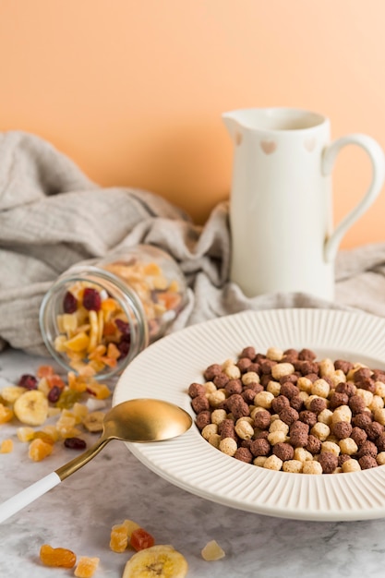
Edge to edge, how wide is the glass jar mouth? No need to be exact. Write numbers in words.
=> eight centimetres
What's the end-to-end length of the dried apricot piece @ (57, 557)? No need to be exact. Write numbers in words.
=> two centimetres
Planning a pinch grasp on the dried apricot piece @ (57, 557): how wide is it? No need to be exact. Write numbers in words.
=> one centimetre
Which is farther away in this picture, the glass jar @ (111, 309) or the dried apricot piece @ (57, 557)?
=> the glass jar
